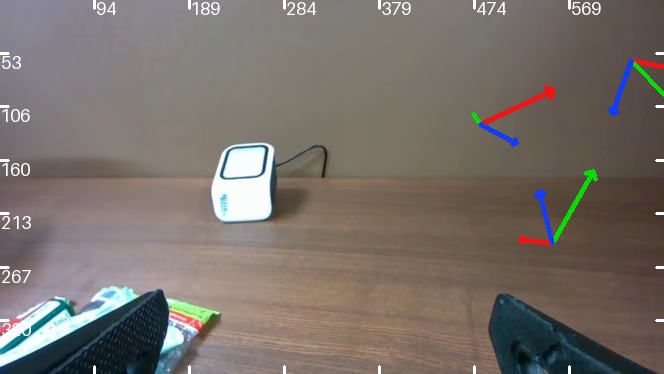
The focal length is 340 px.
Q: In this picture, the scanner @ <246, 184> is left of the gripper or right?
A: left
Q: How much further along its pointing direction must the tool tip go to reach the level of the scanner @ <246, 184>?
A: 382 millimetres
